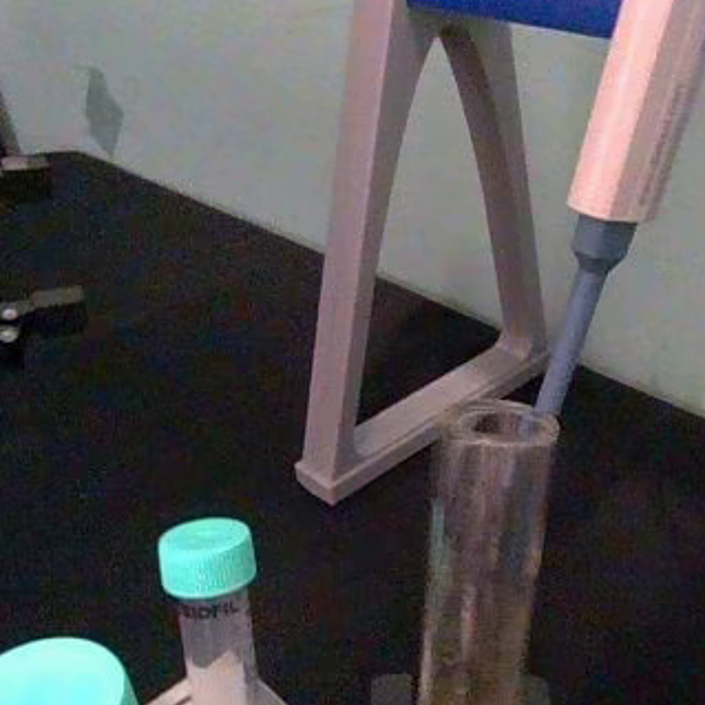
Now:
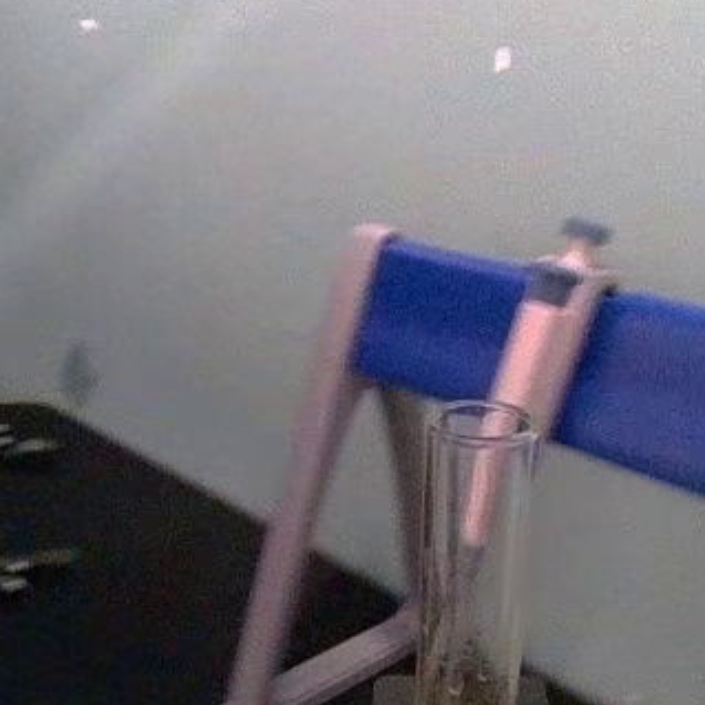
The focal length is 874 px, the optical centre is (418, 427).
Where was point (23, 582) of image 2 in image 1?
[18, 331]
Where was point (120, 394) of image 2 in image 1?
[149, 126]
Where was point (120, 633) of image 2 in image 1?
[174, 390]
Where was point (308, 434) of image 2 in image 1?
[357, 108]
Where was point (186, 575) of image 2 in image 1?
[244, 321]
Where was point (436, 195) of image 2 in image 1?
out of view
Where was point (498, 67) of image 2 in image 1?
out of view
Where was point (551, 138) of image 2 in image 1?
out of view
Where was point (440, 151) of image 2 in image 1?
out of view
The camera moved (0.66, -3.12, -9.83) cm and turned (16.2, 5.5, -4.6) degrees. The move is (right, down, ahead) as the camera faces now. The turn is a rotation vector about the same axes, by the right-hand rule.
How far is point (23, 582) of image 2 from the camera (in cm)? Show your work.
Match in image 1: (18, 331)
Lens distortion: small
With the camera's turn undone = (18, 331) rotated by (-16.2, -5.5, 4.6) degrees = (-91, 544)
Disparity in x = -91 - 23 = -114 px
Pixels from centre = -91 - 418 = -509 px
Depth = (focal length * move right - pixels from centre * move ahead) / disparity = (874 * 0.66 - (-509) * (-9.83)) / (-114) = (576.84 - 5003.47) / (-114) = -4426.63 / (-114) = 38.8 cm
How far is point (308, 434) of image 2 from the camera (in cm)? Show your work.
Match in image 1: (357, 108)
Lens distortion: small
With the camera's turn undone = (357, 108) rotated by (-16.2, -5.5, 4.6) degrees = (293, 359)
Disparity in y = 359 - 434 = -75 px
Pixels from centre = 359 - 427 = -68 px
Depth = (focal length * move down - pixels from centre * move ahead) / disparity = (874 * (-3.12) - (-68) * (-9.83)) / (-75) = (-2726.88 - 668.44) / (-75) = -3395.32 / (-75) = 45.3 cm
